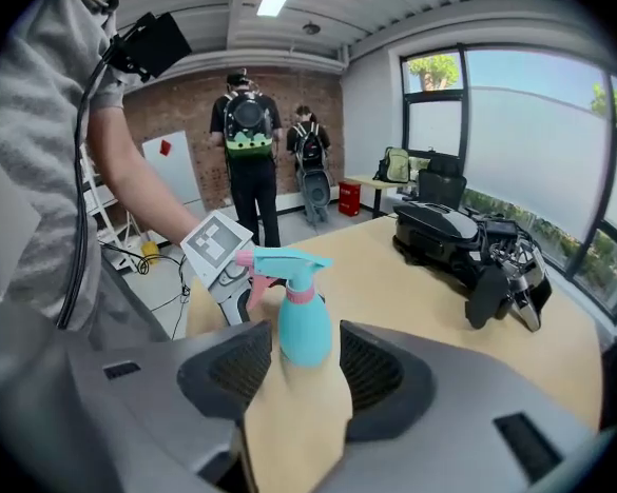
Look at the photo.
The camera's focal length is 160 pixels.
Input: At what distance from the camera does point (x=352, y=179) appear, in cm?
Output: approximately 169.3 cm
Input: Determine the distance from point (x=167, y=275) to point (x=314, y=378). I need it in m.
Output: approximately 2.205 m
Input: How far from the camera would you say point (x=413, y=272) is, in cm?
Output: approximately 36.7 cm
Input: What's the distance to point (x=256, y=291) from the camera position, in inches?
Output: approximately 7.9 in
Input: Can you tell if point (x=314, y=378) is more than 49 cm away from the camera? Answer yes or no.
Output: no
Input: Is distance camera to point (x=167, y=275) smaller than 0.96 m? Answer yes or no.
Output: no
